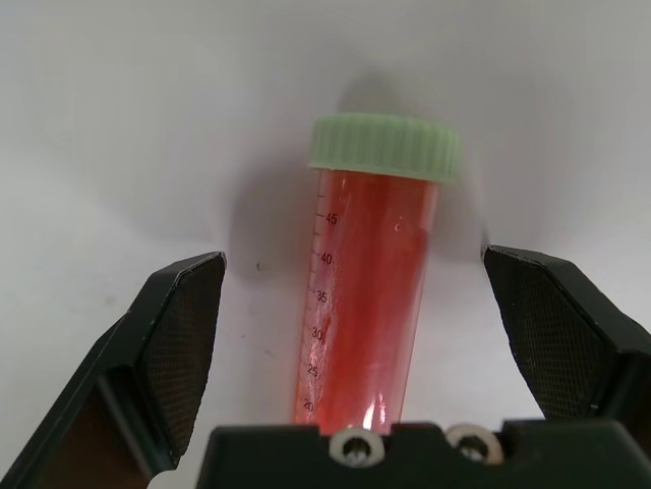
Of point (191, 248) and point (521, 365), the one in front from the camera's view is point (521, 365).
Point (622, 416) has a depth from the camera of 6.2 centimeters.
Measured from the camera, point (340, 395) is 9.9 centimeters away.
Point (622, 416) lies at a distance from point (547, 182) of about 6.6 centimeters.
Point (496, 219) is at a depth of 11.0 centimeters.
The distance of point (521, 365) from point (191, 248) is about 9.3 centimeters.
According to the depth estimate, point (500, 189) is 10.9 centimeters from the camera.
